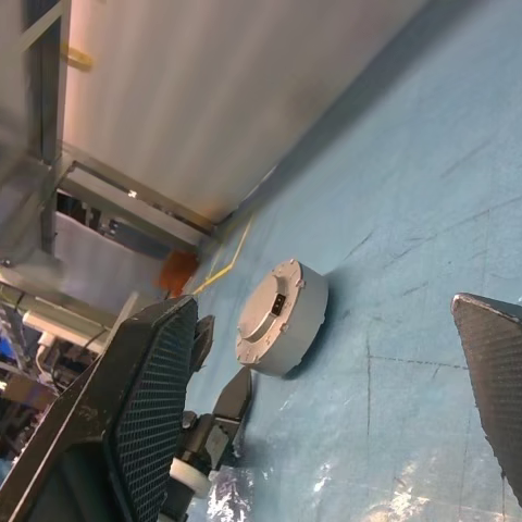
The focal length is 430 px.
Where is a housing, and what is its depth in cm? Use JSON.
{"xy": [284, 314], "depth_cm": 35.0}
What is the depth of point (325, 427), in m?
0.297
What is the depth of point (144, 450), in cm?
7.0
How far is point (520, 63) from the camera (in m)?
0.294
